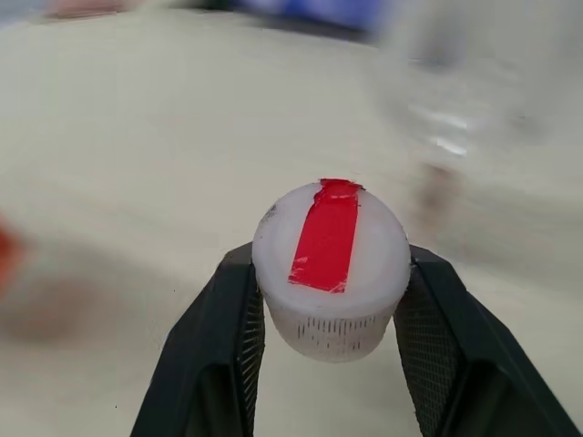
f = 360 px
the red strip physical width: 0.4 inches.
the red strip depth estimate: 2.7 inches.
